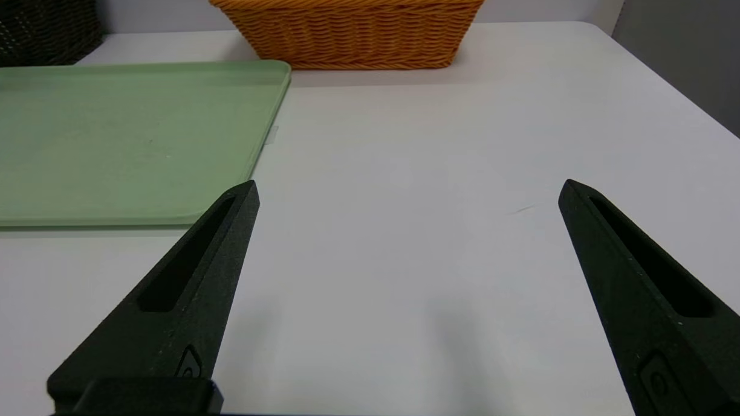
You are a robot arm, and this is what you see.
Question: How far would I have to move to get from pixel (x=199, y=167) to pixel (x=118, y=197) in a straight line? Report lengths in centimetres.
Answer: About 6.2 cm.

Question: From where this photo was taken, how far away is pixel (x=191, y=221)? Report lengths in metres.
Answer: 0.269 m from the camera.

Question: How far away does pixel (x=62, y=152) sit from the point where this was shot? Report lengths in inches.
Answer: About 13.6 in.

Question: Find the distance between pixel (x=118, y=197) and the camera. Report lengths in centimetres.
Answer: Roughly 29.7 cm from the viewpoint.

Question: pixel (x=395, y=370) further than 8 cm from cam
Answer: yes

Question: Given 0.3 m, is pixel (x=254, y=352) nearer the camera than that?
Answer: yes

